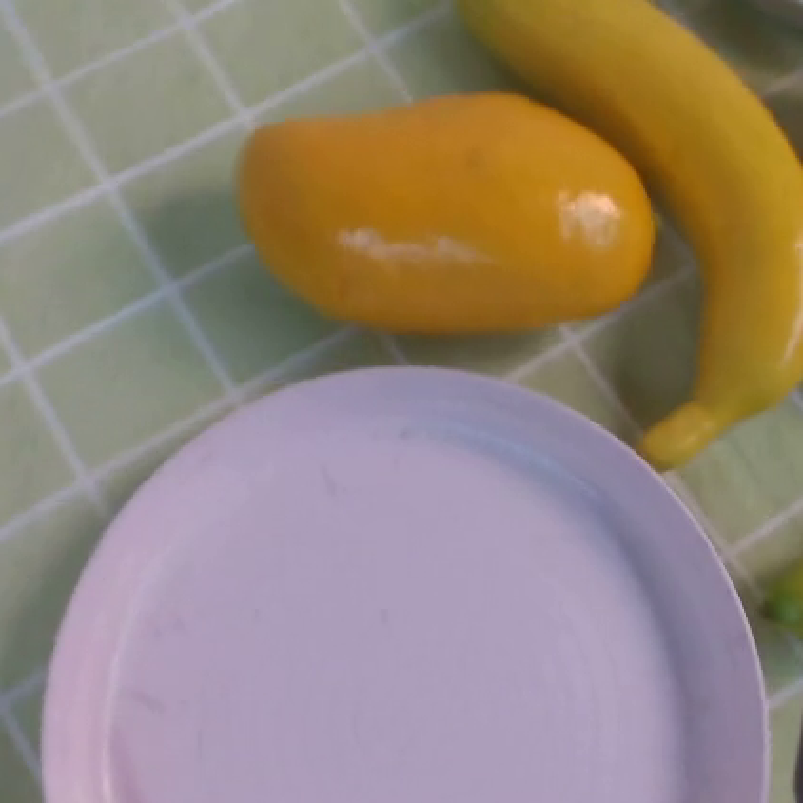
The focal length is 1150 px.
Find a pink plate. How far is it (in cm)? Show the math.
Location: (402, 647)
Opposite edges: (58, 640), (752, 640)
Size in the image = 752 - 58 = 694 px
Actual size ≈ 18.4 cm
Distance = focal length · actual size / size in the image = 1150 · 18.4 / 694 = 30.5 cm
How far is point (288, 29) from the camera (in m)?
0.386
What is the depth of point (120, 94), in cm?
37.6
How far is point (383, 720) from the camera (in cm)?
31.5
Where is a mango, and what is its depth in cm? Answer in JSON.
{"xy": [450, 210], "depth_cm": 30.9}
